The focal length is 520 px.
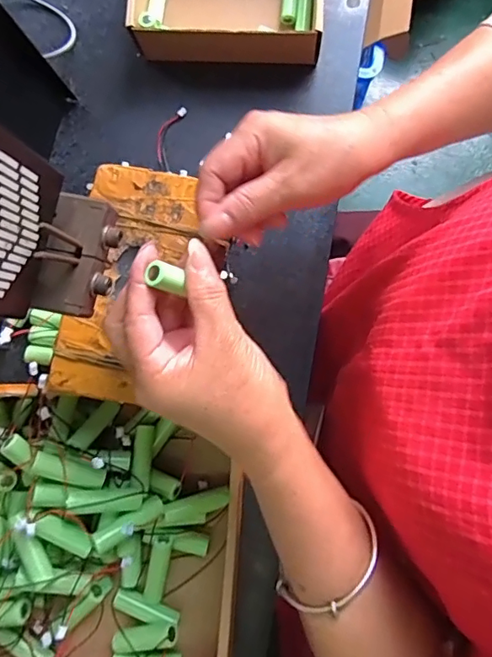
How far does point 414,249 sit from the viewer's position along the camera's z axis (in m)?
0.31

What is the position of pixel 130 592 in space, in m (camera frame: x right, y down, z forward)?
(-0.081, 0.179, 0.425)

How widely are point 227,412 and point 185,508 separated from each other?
0.16 meters

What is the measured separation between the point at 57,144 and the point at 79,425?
240mm

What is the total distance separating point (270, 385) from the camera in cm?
28.0

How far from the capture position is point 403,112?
285 mm

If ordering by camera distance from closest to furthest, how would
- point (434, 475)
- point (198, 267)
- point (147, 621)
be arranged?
point (434, 475)
point (198, 267)
point (147, 621)

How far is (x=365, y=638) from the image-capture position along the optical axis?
0.998 ft

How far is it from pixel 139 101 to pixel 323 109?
168mm

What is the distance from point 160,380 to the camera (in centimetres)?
27.3

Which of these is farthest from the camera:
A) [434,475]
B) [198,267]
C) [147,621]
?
[147,621]

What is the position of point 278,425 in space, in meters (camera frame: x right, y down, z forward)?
(0.018, 0.043, 0.276)

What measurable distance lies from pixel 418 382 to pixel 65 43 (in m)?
0.42

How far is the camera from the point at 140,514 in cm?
39.1

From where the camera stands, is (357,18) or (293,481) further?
(357,18)

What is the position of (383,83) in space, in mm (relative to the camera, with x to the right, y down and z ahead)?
(346, -618, 1170)

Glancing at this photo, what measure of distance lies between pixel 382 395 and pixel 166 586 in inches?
9.47

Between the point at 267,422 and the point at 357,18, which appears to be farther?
the point at 357,18

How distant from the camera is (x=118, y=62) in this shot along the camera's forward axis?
441 millimetres

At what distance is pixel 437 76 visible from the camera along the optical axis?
0.30m

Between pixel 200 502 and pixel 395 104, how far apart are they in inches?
12.16

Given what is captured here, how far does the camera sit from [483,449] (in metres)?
0.24

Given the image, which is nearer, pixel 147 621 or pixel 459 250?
pixel 459 250
